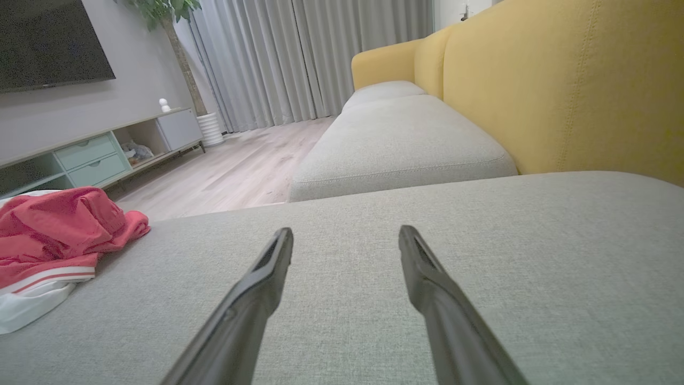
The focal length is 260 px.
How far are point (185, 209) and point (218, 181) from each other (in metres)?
0.443

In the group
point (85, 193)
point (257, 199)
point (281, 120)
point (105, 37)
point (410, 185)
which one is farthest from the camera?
point (281, 120)

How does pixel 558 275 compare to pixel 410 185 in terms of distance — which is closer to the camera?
pixel 558 275

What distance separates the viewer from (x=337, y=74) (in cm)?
337.6

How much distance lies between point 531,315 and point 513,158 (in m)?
0.565

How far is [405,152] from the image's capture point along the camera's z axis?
648 mm

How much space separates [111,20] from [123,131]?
104.1 cm

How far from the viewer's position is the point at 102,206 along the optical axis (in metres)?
0.381

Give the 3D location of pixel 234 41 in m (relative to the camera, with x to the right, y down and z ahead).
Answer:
(-1.382, -2.210, 3.324)

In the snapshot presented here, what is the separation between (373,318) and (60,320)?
0.356 meters

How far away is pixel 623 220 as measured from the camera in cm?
26.7

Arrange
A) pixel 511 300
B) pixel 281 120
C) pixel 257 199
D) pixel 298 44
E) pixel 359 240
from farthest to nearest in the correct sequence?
1. pixel 281 120
2. pixel 298 44
3. pixel 257 199
4. pixel 359 240
5. pixel 511 300

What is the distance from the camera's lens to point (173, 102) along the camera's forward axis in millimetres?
2963

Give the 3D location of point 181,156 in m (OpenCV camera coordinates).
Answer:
(-1.846, -0.657, 3.000)

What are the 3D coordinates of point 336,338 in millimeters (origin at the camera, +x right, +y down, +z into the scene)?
(-4, 96, 203)

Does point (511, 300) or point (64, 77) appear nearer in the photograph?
point (511, 300)

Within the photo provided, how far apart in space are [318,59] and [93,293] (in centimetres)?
364.6

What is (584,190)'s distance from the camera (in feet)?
1.114

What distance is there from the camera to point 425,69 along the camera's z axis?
71.50 inches

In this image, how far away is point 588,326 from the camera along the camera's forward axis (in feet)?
0.584

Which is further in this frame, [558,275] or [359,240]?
[359,240]

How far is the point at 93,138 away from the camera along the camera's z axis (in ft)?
5.909

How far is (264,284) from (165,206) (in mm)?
1937
